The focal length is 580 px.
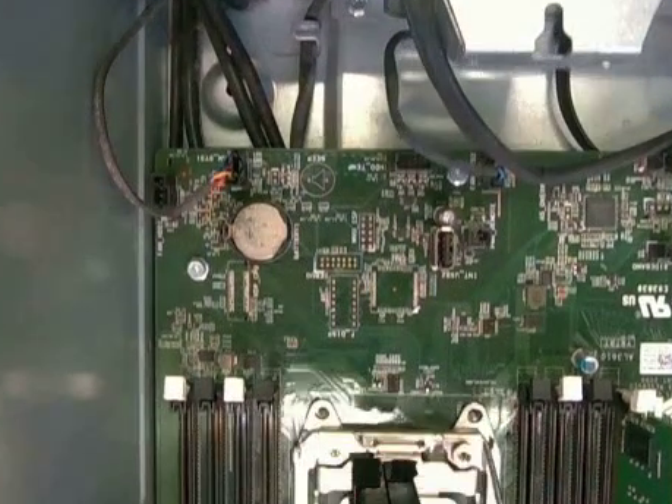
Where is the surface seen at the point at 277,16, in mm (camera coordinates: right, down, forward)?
(-23, -92, 229)

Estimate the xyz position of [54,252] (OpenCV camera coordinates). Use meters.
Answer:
(-0.074, 0.000, 0.154)

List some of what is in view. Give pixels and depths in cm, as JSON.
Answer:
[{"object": "green motherboard", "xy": [472, 298], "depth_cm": 21.0}]

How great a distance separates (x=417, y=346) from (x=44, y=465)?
124 mm

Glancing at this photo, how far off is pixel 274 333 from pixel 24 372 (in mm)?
91

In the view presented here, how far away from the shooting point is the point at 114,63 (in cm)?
18.5

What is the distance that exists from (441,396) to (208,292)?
94 millimetres

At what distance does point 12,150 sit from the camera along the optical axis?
5.34 inches

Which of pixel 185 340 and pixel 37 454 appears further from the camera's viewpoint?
pixel 185 340

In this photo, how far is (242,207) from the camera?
20.9cm

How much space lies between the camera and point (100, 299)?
18.0 centimetres

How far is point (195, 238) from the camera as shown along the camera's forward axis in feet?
0.71

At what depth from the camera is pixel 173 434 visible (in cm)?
21.7

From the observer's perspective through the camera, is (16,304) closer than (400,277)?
Yes

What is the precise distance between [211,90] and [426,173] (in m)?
0.09

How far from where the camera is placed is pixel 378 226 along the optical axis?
212mm

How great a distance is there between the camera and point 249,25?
23.0 centimetres
